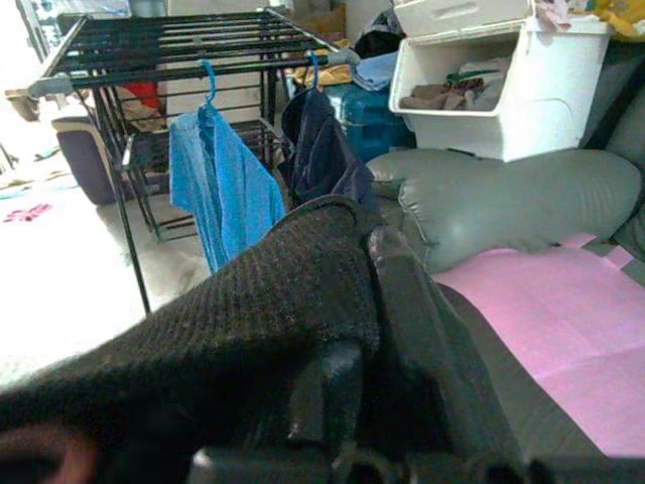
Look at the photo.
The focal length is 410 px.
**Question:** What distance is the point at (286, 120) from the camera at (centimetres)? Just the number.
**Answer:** 84.1

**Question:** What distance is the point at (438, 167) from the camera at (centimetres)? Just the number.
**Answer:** 94.3

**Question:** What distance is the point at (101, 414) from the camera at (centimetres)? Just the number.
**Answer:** 7.2

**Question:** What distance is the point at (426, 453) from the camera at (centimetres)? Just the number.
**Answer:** 7.1

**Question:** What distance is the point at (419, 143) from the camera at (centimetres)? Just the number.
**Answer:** 116.3

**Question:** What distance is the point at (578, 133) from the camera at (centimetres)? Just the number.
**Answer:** 108.5

